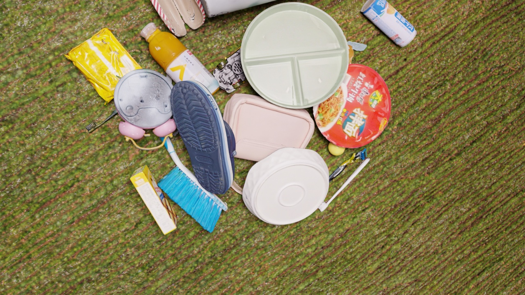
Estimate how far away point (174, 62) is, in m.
0.746
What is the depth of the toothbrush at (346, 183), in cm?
93.4
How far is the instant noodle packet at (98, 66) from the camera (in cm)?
77.0
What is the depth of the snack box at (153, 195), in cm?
80.2
